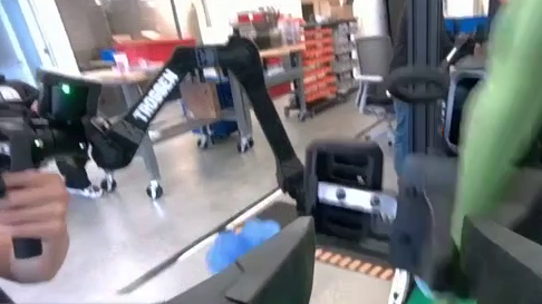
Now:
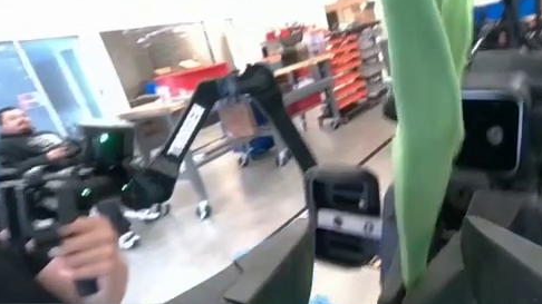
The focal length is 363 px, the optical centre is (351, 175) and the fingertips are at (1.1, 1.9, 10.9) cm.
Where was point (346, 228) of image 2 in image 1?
[349, 203]
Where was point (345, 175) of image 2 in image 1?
[357, 145]
